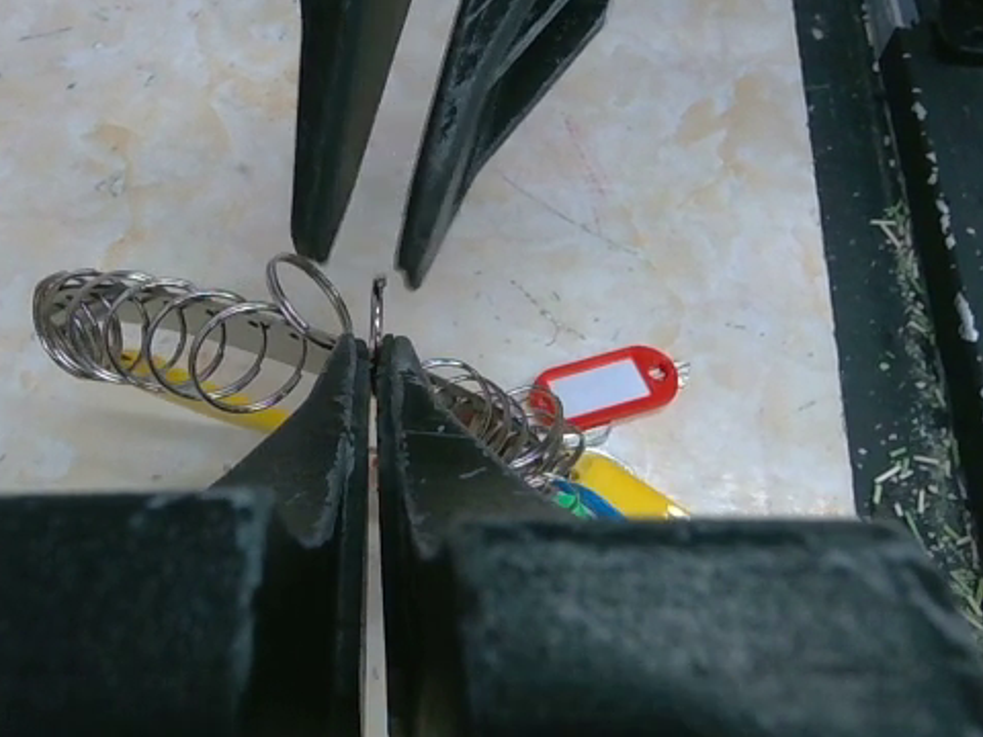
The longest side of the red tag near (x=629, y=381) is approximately 0.04 metres.
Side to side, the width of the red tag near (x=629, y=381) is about 0.02 metres.
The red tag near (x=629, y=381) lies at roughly 0.26 metres from the camera.
